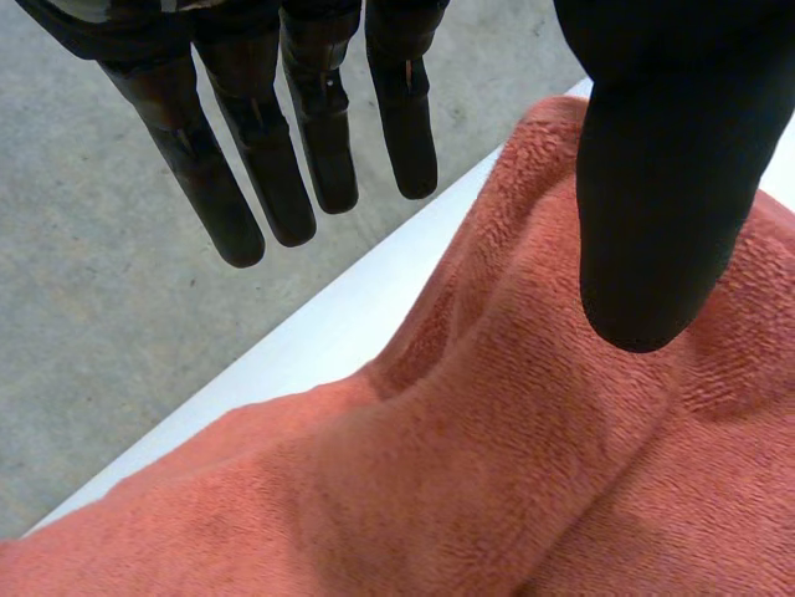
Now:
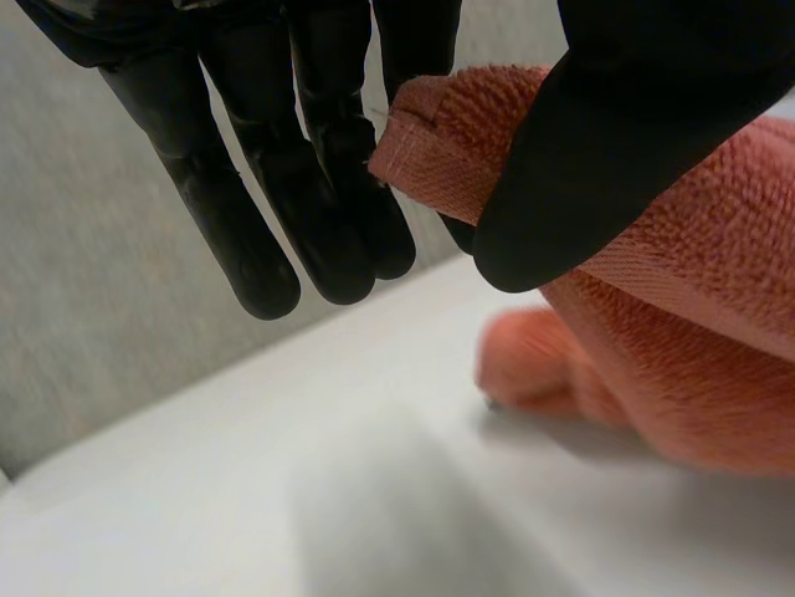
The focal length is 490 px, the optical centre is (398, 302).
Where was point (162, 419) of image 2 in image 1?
[131, 470]
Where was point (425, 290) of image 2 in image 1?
[383, 261]
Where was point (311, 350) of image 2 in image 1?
[282, 349]
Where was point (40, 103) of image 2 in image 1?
out of view
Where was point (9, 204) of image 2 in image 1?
out of view
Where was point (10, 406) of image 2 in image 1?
out of view
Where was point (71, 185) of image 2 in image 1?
out of view
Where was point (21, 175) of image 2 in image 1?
out of view
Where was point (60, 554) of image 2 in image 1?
out of view
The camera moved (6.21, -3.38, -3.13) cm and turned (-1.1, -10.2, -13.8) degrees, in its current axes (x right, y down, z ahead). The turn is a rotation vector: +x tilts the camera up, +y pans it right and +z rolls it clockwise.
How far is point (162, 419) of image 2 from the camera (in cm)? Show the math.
Same point in image 1: (131, 470)
Lens distortion: small
With the camera's turn undone = (131, 470) rotated by (1.1, 10.2, 13.8) degrees = (208, 394)
Shift in x = 208 - 162 = 46 px
Pixels from centre = 208 - 398 = -190 px
Depth = (focal length * move right - pixels from centre * move ahead) / shift = (490 * 6.21 - (-190) * (-3.13)) / 46 = (3042.9 - 594.7) / 46 = 2448.2 / 46 = 53.2 cm
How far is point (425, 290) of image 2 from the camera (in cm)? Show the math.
Same point in image 1: (383, 261)
Lens distortion: small
With the camera's turn undone = (383, 261) rotated by (1.1, 10.2, 13.8) degrees = (482, 259)
Shift in x = 482 - 425 = 57 px
Pixels from centre = 482 - 398 = 84 px
Depth = (focal length * move right - pixels from centre * move ahead) / shift = (490 * 6.21 - 84 * (-3.13)) / 57 = (3042.9 - (-262.92)) / 57 = 3305.82 / 57 = 58.0 cm
